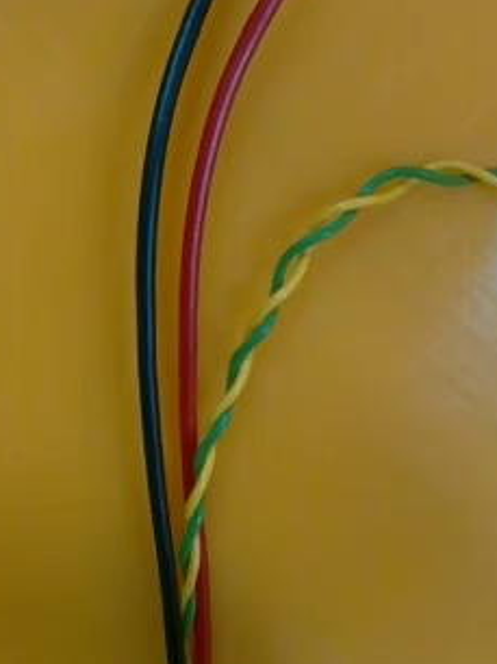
distance from camera to the surface at x=335, y=602? Tell me briefly.
About 9.5 cm from the camera.

Find the depth of the surface at x=170, y=281. Tell me briefly.
It's roughly 8.7 cm from the lens.

What's the camera depth reading for the surface at x=29, y=428? Tell me briefly.
Somewhere near 8.7 cm.

At what distance from the camera does the surface at x=437, y=448 appear? Tell me briefly.
The camera is 9.3 cm from the surface at x=437, y=448.

If I'm looking through this camera, how far away is the surface at x=270, y=252? Tell me briefly.
Looks like 8.7 cm.

